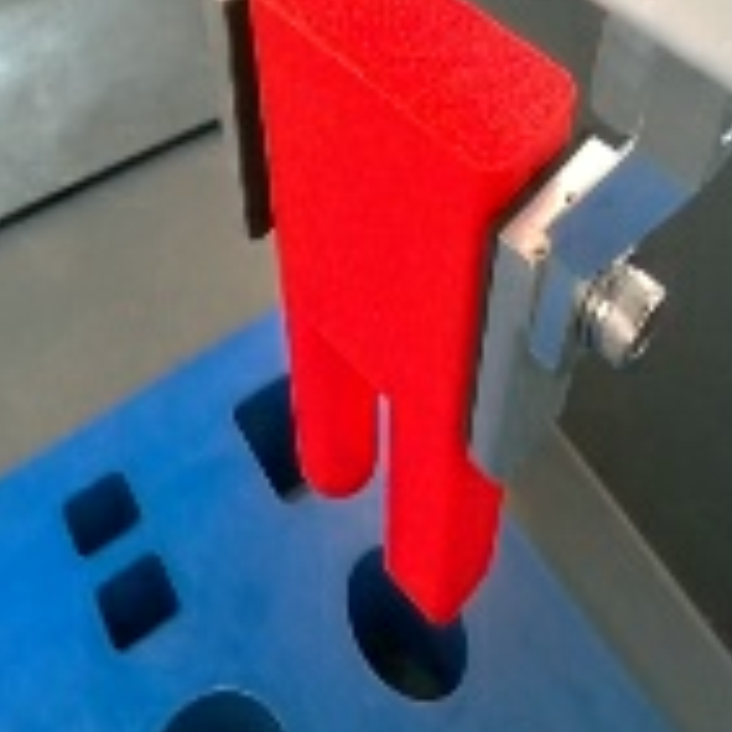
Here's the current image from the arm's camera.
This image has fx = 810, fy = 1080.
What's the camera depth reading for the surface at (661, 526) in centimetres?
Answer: About 30.6 cm.
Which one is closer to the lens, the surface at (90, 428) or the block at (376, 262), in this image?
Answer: The block at (376, 262).
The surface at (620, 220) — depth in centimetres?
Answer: About 10.2 cm.
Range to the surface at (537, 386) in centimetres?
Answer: About 12.3 cm.
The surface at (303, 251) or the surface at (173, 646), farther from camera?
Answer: The surface at (173, 646).
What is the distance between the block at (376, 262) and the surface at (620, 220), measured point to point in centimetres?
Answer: About 4.0 cm.
